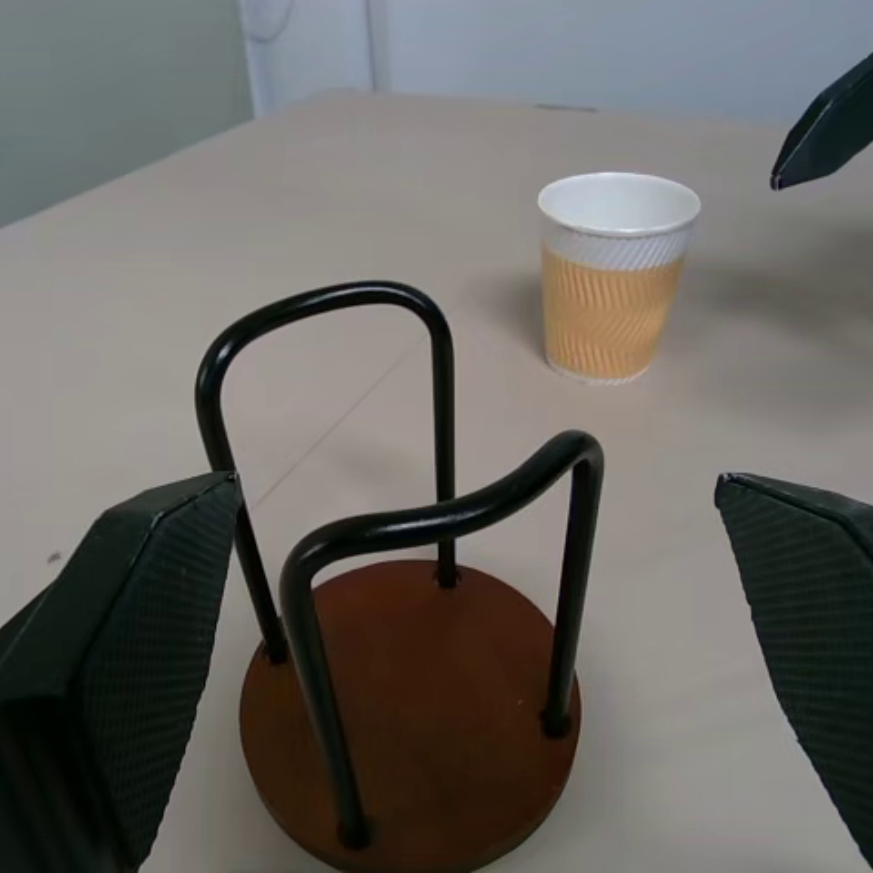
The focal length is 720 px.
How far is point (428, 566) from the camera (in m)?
0.260
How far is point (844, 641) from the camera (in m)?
0.075
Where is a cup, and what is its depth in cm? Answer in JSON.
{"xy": [622, 313], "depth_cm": 33.8}
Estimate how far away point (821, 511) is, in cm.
8.0
